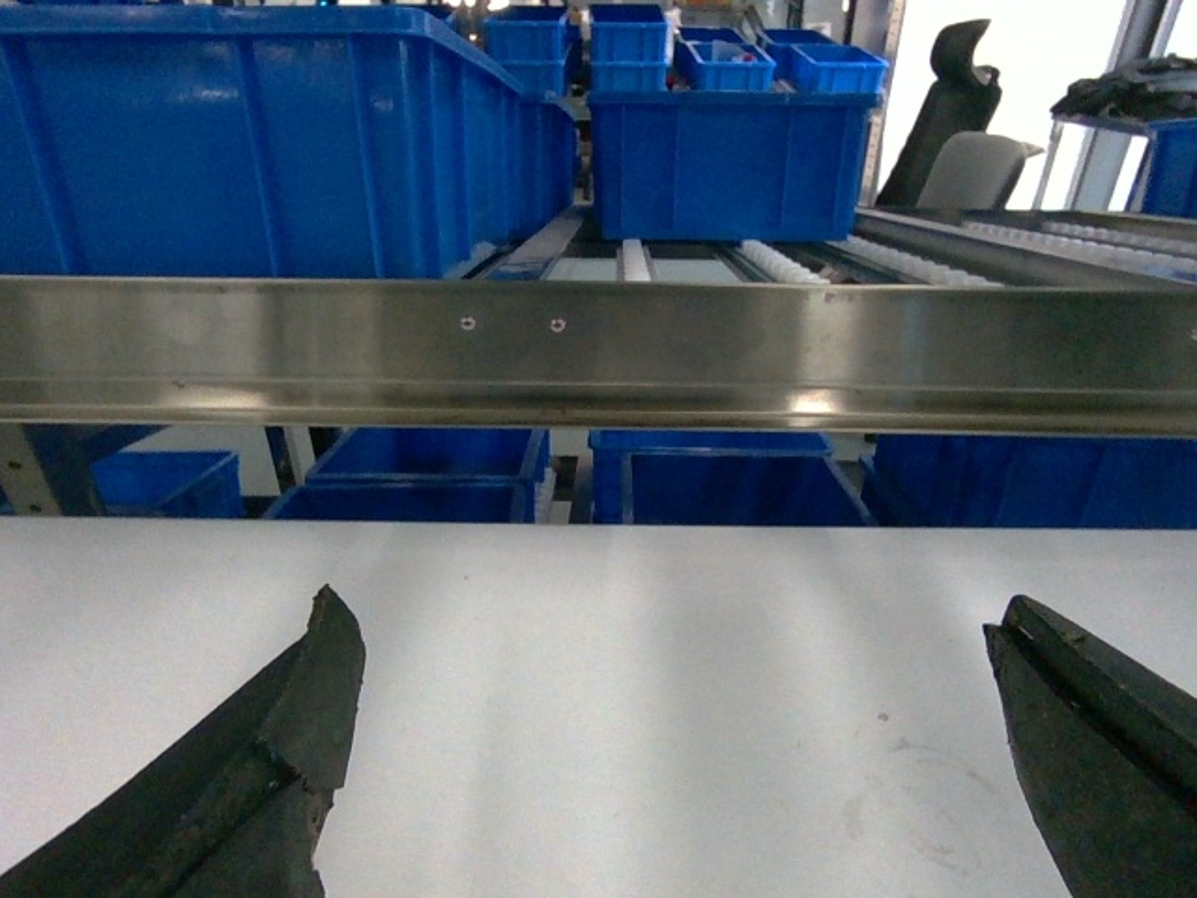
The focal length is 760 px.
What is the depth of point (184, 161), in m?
0.458
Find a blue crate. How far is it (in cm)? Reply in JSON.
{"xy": [676, 178], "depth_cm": 92.0}
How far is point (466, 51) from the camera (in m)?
0.534
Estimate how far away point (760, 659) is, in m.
0.454
